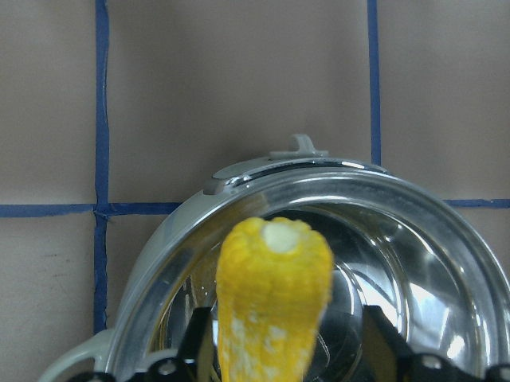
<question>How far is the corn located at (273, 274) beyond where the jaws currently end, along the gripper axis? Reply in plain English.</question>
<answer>The gripper's remaining advance to be level with the corn located at (273, 274) is 0.012 metres.</answer>
